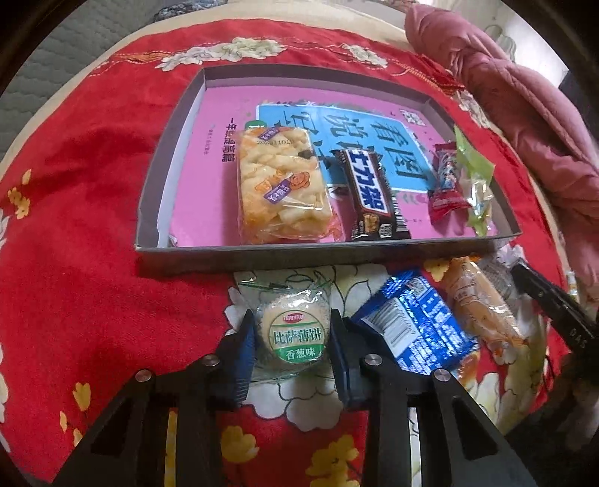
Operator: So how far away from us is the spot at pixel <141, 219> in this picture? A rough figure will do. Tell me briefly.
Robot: I'd say 4 inches.
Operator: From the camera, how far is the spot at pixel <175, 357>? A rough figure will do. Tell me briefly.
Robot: Roughly 4 inches.
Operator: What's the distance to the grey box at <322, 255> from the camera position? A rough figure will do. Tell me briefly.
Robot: 4 inches or so.
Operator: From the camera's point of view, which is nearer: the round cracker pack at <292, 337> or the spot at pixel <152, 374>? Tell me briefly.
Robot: It's the spot at pixel <152, 374>.
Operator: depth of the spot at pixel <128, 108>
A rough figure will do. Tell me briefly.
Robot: Around 6 inches.
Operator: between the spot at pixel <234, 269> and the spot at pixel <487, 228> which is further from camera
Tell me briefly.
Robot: My answer is the spot at pixel <487, 228>.
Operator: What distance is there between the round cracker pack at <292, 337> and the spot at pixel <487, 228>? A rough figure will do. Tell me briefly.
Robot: approx 8 inches
